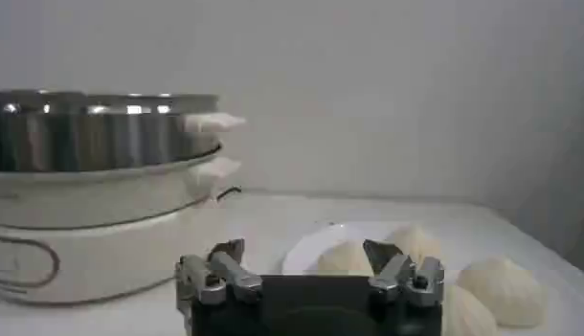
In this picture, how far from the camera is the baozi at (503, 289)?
31.6 centimeters.
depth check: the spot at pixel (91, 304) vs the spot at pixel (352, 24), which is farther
The spot at pixel (352, 24).
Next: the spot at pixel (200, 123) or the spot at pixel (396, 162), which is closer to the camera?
The spot at pixel (200, 123).
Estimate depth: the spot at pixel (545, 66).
61.7 centimeters.
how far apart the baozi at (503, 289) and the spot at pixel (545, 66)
51.9 centimeters.
